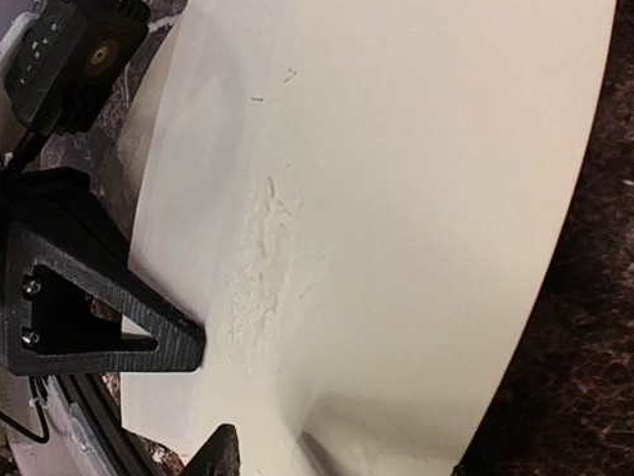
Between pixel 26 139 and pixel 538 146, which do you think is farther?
pixel 26 139

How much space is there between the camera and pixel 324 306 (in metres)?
0.105

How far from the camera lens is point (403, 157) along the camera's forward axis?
89mm

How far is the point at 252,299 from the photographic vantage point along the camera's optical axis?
0.126 meters

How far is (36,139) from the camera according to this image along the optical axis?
133mm

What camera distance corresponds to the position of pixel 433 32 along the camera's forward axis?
84 millimetres

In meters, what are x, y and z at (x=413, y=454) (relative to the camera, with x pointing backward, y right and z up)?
(-0.086, 0.021, -0.047)

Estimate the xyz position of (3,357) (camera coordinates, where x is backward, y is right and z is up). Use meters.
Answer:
(-0.131, -0.116, -0.045)

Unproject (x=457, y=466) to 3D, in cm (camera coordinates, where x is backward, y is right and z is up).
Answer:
(-7.4, 2.7, -4.4)

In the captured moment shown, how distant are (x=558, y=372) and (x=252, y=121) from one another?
10.2 cm

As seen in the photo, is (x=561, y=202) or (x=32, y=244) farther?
(x=32, y=244)

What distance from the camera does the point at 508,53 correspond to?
0.075m

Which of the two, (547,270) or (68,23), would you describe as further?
(68,23)

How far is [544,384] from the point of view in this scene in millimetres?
80

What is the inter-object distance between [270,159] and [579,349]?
0.091m

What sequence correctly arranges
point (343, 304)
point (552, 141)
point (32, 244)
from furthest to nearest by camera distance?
point (32, 244) → point (343, 304) → point (552, 141)

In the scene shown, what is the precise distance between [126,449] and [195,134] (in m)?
0.191

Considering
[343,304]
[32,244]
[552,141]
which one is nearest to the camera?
[552,141]

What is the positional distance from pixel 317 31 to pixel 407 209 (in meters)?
0.053

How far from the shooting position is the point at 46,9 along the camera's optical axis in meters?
0.106

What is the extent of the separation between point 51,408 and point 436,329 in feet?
1.204

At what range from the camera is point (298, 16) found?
0.108 metres
